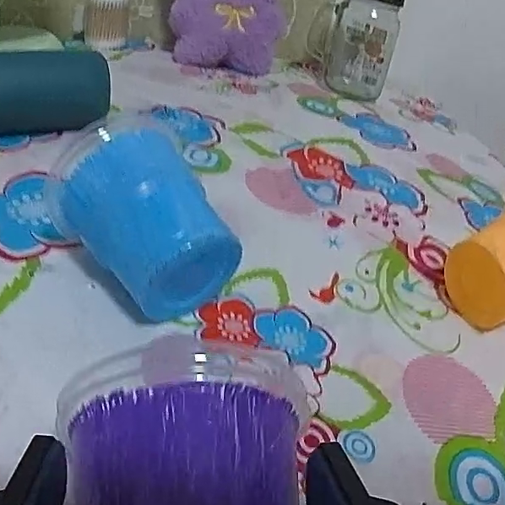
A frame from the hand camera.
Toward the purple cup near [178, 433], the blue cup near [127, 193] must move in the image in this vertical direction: down.
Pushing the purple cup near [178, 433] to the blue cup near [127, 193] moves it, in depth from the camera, farther
